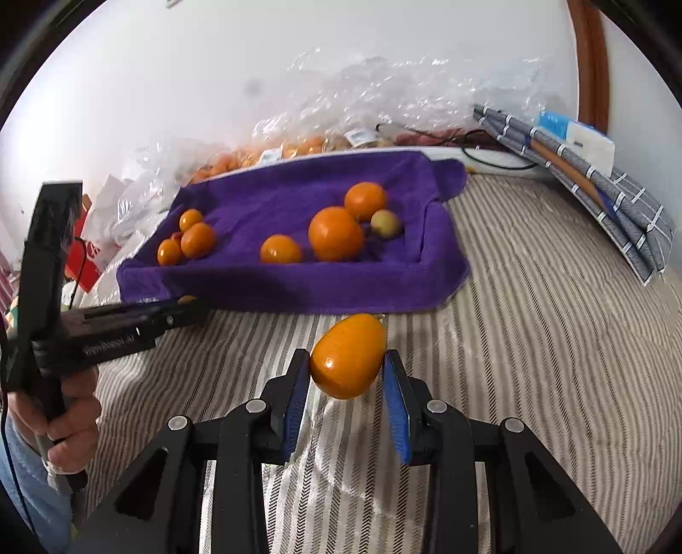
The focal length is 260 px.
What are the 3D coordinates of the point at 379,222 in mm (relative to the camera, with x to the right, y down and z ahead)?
(27, -54, 204)

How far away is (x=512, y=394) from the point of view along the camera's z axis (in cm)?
11.6

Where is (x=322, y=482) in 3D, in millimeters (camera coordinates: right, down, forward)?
(-12, 96, 105)

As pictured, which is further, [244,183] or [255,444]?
[244,183]

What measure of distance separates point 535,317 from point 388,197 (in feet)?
0.58

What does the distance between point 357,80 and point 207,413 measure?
0.49 metres

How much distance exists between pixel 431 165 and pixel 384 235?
0.11 metres

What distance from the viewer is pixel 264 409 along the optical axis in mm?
75

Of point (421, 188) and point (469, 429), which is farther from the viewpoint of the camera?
point (421, 188)

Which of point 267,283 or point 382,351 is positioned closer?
point 382,351

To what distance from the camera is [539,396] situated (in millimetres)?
110

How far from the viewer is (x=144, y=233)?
0.39m

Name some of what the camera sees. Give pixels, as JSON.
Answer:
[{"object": "red paper bag", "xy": [85, 260]}, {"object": "folded checked cloth", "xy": [597, 183]}]

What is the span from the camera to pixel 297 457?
0.381 feet

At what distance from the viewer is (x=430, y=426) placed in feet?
0.23

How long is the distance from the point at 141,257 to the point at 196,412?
0.719ft

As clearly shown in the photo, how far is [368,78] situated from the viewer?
337 mm

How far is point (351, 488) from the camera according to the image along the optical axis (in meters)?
0.10
